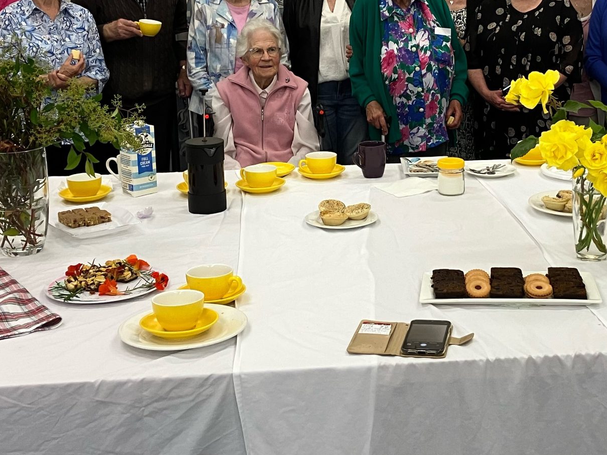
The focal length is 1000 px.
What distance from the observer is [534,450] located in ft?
5.87

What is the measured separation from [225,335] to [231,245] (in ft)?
1.93

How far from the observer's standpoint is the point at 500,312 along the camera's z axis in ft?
6.41

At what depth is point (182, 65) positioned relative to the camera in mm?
4466

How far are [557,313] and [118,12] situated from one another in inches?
113

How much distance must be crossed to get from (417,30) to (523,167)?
1.05 meters

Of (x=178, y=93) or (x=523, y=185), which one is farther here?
(x=178, y=93)

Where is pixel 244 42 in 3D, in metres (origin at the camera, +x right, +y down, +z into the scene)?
(-0.22, -0.69, 3.70)

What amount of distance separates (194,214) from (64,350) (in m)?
0.89

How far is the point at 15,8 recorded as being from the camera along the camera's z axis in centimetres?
378

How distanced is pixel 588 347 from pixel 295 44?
2.81 metres

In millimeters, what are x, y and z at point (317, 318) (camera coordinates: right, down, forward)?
(28, 175, 1960)

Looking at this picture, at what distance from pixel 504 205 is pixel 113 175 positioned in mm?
1237

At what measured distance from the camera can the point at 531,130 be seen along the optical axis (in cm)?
394

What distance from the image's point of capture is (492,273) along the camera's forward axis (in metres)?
2.08

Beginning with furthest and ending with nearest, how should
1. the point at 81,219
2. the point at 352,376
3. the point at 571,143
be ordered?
the point at 81,219 > the point at 571,143 > the point at 352,376

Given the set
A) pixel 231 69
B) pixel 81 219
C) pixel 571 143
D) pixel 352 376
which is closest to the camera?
pixel 352 376

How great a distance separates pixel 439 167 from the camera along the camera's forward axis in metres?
2.88

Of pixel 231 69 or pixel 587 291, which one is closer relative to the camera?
pixel 587 291

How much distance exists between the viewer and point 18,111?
2.36m

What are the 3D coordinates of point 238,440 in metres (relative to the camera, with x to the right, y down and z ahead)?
(-0.11, 0.37, 1.79)

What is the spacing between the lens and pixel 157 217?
2.70m

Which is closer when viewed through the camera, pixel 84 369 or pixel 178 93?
pixel 84 369
